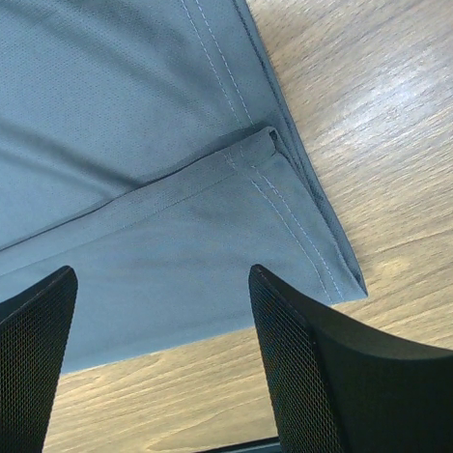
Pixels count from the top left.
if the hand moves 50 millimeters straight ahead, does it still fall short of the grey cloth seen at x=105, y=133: yes
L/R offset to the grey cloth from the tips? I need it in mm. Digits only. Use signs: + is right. -32
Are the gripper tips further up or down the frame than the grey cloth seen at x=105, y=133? down
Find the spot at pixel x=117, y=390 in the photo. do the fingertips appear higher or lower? higher
